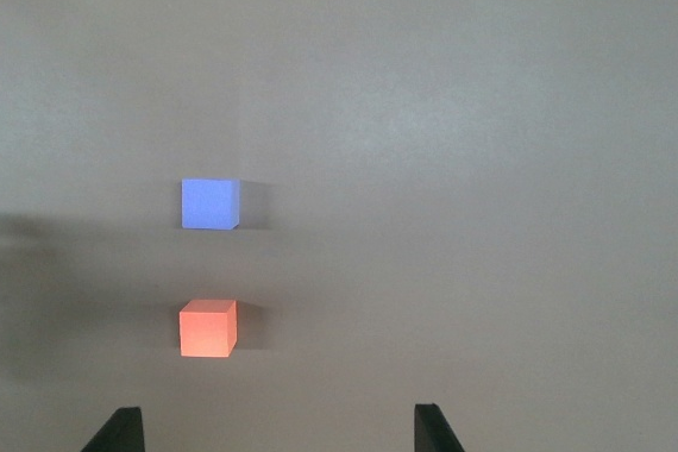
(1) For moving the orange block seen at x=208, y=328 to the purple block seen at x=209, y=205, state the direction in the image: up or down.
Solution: up
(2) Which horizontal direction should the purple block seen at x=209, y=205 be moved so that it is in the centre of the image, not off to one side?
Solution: right
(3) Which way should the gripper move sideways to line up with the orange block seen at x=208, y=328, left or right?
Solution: left
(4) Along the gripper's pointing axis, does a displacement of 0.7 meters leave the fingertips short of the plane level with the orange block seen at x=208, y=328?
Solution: No
